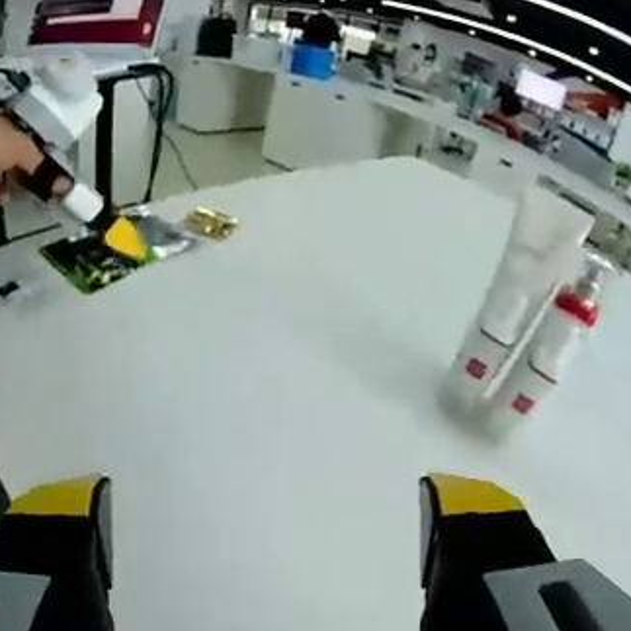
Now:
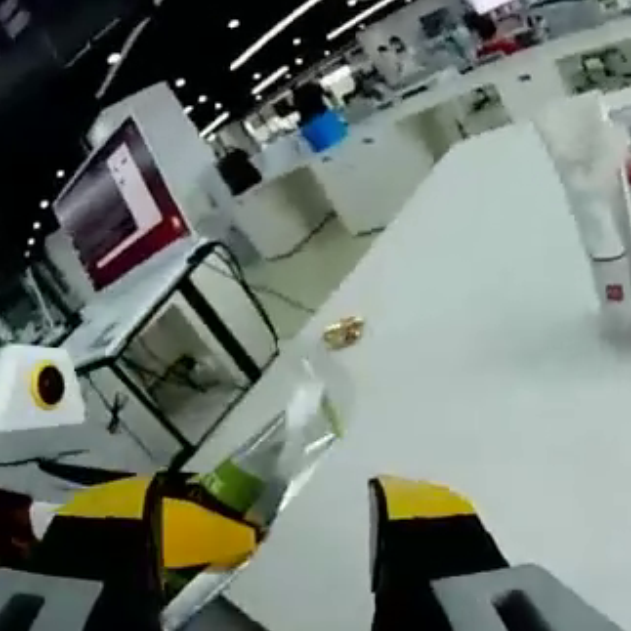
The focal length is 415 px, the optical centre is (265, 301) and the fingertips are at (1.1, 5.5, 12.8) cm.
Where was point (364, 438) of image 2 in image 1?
[160, 310]
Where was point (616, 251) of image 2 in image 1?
[505, 338]
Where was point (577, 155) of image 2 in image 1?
[536, 244]
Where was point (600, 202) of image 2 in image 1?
[525, 292]
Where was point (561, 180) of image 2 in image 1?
[505, 251]
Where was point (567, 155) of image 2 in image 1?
[527, 238]
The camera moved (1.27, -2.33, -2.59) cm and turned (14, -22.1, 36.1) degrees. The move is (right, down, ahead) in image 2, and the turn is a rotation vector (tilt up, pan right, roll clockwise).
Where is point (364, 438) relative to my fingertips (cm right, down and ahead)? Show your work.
Match in image 1: (160, 310)
Lens distortion: too large to triangulate
Depth by eye ≈ 35.2 cm
Right of the camera ≈ 8.9 cm
Down from the camera ≈ 12.3 cm
Offset = (right, down, depth) - fingertips = (8.9, 12.3, 35.2) - (1.1, 5.5, 12.8) = (7.8, 6.8, 22.4) cm
Between the fingers? no
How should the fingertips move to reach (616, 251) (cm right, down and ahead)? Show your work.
Match in image 1: (505, 338)
Lens distortion: too large to triangulate
Depth by eye ≈ 19.9 cm
Right of the camera ≈ 23.2 cm
Down from the camera ≈ -3.4 cm
Offset = (right, down, depth) - fingertips = (23.2, -3.4, 19.9) - (1.1, 5.5, 12.8) = (22.1, -8.9, 7.1) cm
Between the fingers? no
